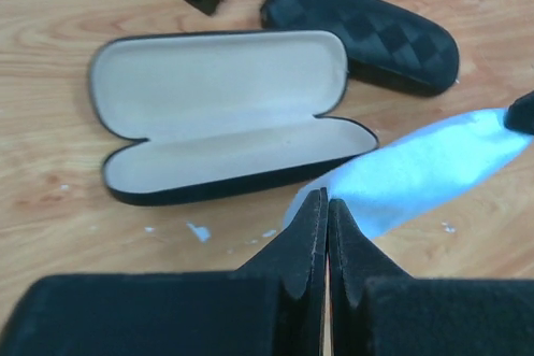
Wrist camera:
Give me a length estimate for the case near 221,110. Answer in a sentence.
I make the case near 221,110 about 15.3 cm.
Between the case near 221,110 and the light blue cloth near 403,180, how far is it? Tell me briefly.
Looks like 15.3 cm.
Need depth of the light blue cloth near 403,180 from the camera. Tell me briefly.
16.5 cm from the camera.
